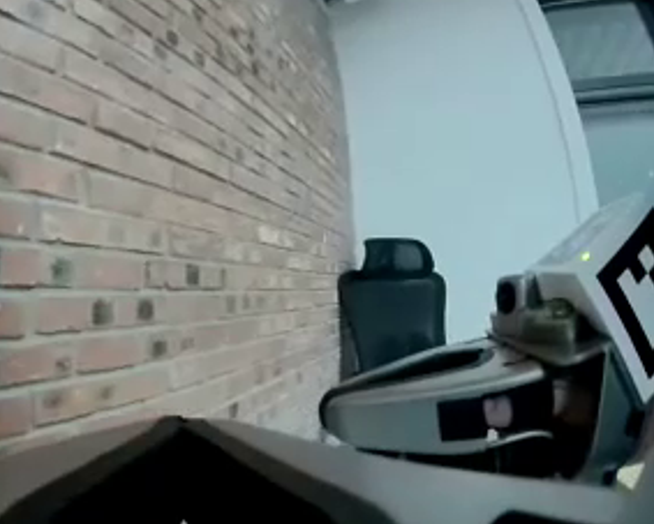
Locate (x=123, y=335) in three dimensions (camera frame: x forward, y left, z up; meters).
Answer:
(0.437, 0.283, -0.112)

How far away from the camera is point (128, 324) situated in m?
0.445

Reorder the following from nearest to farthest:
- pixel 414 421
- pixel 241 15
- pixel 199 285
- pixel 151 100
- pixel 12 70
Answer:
pixel 414 421
pixel 12 70
pixel 151 100
pixel 199 285
pixel 241 15

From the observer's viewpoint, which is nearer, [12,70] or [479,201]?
[12,70]

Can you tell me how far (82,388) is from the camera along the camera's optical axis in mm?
360

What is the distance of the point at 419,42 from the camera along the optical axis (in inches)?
72.21

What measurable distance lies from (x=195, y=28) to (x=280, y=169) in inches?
18.11

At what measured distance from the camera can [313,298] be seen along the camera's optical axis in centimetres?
121.5

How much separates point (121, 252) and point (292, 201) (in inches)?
27.10

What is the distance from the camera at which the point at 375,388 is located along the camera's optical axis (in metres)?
0.178

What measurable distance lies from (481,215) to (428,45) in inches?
36.93

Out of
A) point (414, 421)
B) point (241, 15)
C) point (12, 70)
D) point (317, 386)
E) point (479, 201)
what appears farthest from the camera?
point (479, 201)

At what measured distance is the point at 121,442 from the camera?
0.075m

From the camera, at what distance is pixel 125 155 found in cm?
44.9

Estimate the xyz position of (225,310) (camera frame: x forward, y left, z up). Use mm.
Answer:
(702, 203, -102)

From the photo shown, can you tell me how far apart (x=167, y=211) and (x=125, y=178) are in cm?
10.2

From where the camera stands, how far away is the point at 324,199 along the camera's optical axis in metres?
1.398

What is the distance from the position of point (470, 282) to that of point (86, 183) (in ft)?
5.447

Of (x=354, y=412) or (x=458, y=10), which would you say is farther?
(x=458, y=10)

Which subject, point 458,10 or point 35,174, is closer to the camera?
point 35,174

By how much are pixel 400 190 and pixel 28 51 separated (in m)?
1.709

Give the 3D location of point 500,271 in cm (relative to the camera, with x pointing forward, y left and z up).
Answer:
(167.5, -79.2, -4.2)

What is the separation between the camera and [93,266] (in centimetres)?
38.9
